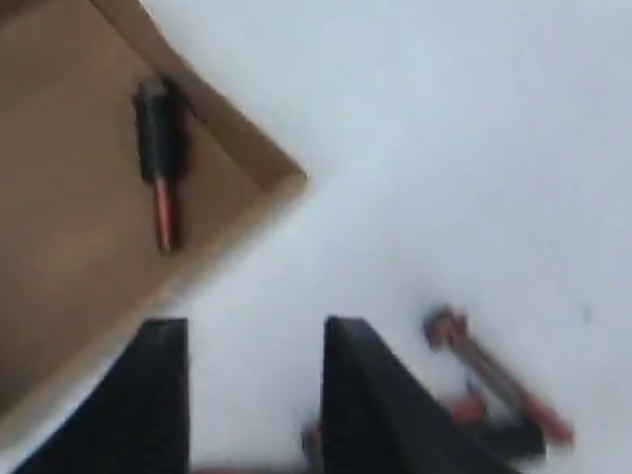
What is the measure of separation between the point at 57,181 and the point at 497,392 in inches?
7.51

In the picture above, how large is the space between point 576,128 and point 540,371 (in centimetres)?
10.8

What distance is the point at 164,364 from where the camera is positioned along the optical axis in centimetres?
10.0

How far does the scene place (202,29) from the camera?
33.1 centimetres

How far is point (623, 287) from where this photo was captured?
1.165ft

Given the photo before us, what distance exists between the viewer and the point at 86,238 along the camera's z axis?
11.89 inches

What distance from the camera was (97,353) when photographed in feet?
0.949

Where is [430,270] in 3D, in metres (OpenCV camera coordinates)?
(0.047, 0.014, 0.336)

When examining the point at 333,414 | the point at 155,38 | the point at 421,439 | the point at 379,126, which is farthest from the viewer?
the point at 379,126

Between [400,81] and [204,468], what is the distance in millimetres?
178

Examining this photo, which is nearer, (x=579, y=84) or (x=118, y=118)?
(x=118, y=118)

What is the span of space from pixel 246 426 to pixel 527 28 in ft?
0.709

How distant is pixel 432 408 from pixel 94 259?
0.230 m

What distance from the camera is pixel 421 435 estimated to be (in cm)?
8.6

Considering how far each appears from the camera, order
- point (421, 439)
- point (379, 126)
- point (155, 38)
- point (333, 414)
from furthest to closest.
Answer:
point (379, 126) → point (155, 38) → point (333, 414) → point (421, 439)

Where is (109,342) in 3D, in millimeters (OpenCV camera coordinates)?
(-75, 38, 290)

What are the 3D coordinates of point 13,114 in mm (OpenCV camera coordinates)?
(-119, -48, 304)

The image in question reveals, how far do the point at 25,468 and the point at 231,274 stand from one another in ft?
0.778

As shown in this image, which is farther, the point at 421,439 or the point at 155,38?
the point at 155,38

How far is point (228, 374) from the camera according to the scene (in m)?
0.309

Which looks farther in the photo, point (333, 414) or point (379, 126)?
point (379, 126)

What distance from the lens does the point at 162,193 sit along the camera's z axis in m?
0.303

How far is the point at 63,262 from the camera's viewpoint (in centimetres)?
29.8
